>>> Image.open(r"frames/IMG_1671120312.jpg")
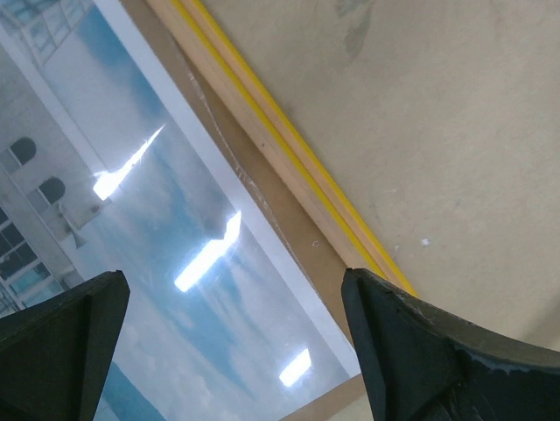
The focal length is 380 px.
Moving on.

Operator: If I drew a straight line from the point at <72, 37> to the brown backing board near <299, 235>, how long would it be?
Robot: around 21.3 cm
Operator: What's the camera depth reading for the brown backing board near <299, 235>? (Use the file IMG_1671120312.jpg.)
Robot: around 27.5 cm
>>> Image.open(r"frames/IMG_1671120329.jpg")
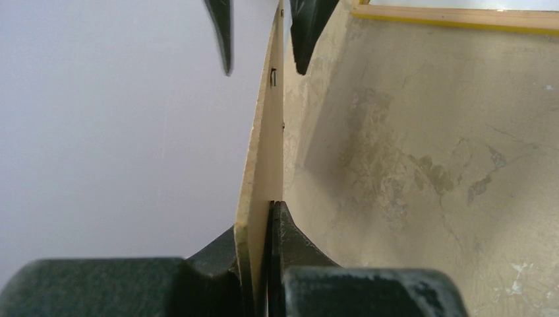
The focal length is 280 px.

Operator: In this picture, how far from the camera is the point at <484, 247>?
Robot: around 33.3 cm
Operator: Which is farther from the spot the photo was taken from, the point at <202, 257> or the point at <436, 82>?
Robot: the point at <436, 82>
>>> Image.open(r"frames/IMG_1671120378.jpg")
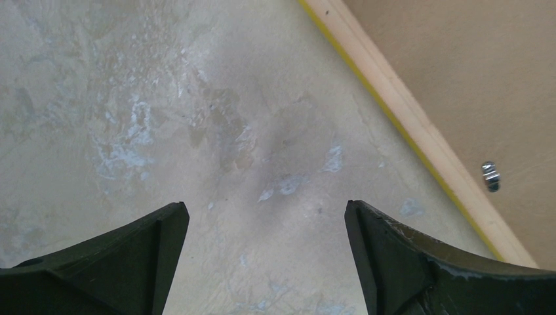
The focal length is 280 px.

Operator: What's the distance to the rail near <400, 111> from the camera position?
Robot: around 18.0 cm
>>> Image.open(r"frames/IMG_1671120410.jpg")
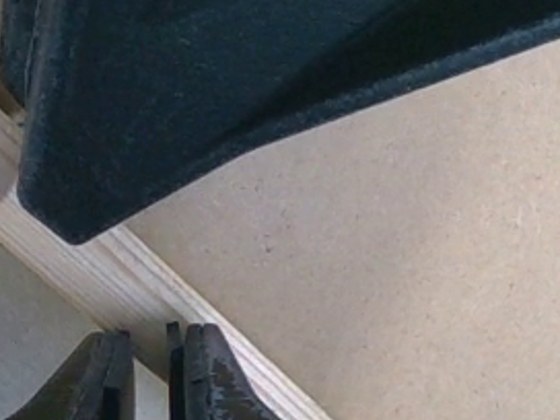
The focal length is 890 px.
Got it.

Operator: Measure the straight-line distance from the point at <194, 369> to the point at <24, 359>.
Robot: around 5.0 cm
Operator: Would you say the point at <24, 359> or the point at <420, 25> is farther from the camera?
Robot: the point at <24, 359>
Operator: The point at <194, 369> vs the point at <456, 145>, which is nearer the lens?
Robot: the point at <194, 369>
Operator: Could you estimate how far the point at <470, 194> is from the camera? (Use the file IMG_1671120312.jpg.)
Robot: around 27.5 cm
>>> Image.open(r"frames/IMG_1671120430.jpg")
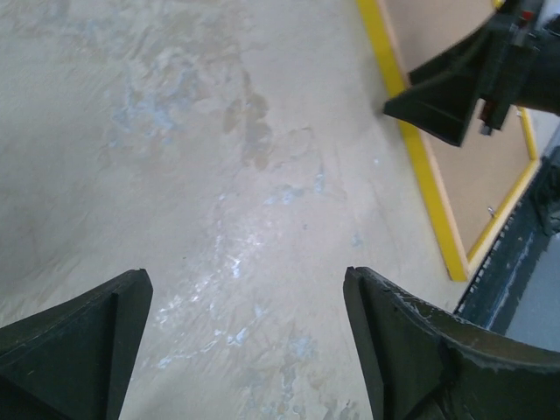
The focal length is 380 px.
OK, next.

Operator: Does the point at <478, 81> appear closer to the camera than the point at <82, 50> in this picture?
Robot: no
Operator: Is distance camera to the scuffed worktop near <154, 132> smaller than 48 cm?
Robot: yes
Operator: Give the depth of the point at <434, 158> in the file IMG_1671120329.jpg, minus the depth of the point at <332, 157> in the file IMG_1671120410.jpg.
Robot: 20.5 cm
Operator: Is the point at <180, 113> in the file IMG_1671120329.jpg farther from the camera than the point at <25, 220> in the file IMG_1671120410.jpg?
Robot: yes
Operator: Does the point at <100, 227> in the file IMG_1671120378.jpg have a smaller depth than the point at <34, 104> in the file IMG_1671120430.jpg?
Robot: no
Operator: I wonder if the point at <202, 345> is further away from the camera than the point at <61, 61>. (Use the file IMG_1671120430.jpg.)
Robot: yes
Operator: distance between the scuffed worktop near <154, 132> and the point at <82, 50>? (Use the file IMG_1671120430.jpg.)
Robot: around 5.8 cm
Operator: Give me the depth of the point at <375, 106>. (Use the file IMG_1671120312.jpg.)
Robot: around 26.5 cm
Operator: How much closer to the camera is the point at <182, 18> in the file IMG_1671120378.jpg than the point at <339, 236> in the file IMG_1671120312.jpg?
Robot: 10.4 cm
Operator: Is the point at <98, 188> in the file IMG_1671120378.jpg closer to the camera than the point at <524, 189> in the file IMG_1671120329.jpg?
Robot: yes
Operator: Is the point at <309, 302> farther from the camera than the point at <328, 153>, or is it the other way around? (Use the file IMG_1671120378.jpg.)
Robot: the point at <309, 302>
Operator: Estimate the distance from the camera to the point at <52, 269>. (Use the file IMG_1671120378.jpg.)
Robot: around 6.3 cm
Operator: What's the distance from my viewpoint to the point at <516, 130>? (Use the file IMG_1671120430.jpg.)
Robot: around 60.5 cm
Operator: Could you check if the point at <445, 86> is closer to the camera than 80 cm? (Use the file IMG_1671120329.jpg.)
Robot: yes
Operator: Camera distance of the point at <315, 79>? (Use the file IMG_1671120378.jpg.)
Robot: around 18.0 cm
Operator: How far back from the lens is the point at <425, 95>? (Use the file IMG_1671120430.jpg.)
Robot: around 32.5 cm
